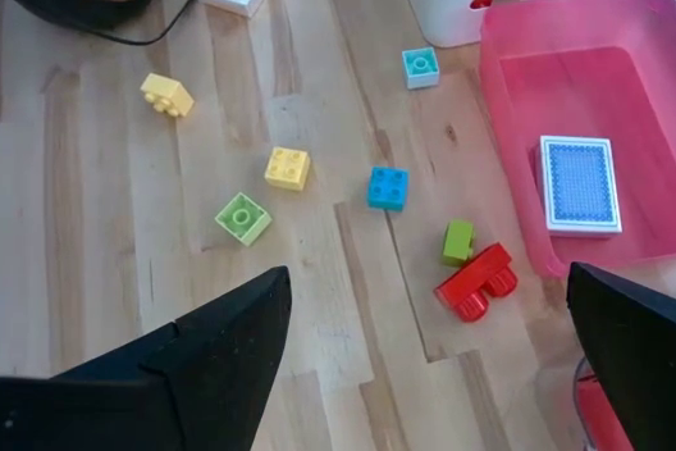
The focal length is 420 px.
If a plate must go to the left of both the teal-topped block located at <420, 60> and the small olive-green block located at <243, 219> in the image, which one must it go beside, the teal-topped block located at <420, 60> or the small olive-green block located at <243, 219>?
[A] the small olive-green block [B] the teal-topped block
A
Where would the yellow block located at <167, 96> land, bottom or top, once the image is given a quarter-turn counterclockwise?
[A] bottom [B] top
A
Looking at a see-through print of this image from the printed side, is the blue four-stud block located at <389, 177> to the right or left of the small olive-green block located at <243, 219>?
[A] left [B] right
B
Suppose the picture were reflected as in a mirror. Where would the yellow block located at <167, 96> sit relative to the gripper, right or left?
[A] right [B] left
A
